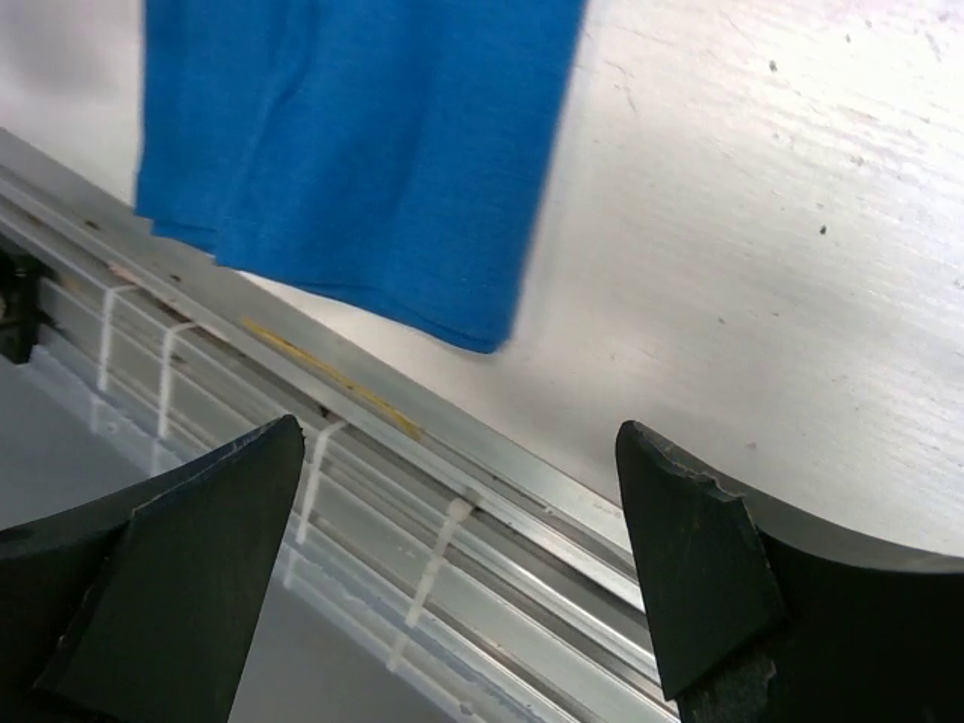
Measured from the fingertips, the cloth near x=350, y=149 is 100 mm away.
